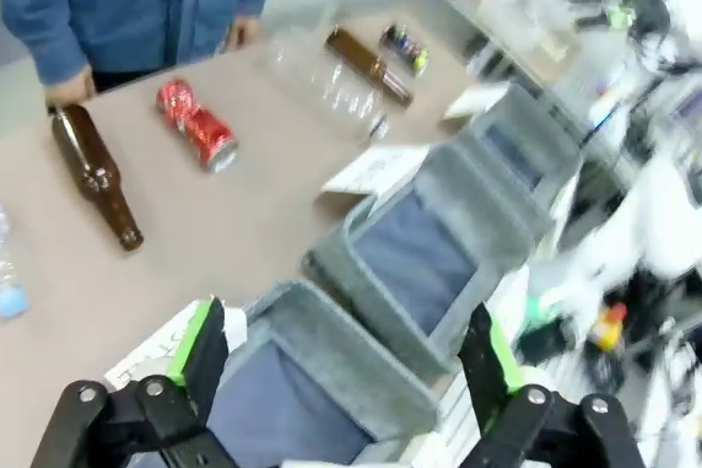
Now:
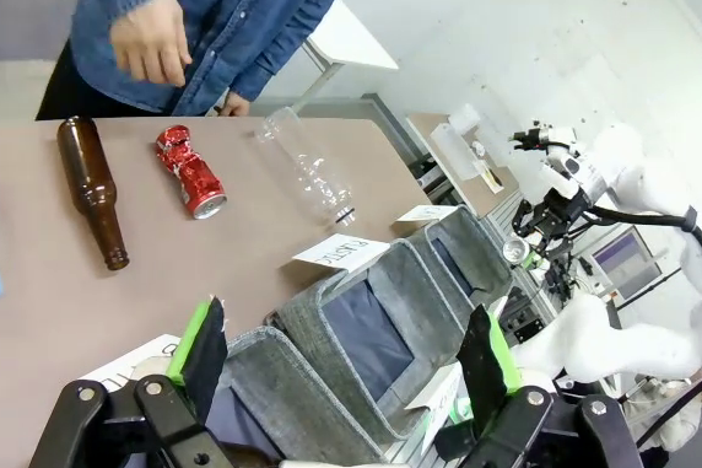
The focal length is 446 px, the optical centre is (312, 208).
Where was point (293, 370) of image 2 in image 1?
[327, 316]
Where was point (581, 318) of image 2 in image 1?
[657, 197]
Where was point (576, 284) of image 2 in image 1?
[655, 149]
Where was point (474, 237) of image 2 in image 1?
[531, 120]
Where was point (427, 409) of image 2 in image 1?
hidden
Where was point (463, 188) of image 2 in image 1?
[522, 62]
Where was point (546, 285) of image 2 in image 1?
[626, 152]
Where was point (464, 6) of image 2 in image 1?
out of view
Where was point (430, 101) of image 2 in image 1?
out of view
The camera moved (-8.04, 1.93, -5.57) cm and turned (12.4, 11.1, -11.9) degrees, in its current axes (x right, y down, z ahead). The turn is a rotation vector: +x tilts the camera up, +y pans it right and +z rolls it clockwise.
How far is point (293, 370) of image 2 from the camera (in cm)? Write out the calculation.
In image 1: (327, 316)
Lens distortion: too large to triangulate
Depth ≈ 45.7 cm
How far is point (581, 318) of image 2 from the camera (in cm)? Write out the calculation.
In image 1: (657, 197)
Lens distortion: too large to triangulate
Depth ≈ 79.3 cm
